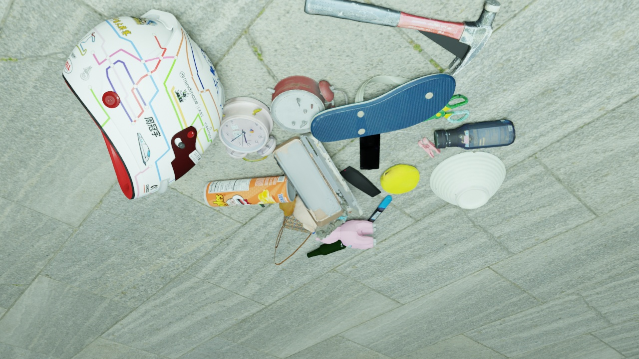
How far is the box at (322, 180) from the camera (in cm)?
100.5
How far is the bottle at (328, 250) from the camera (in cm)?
130.8
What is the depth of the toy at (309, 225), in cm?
113.0
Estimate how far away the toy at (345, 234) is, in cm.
120.0
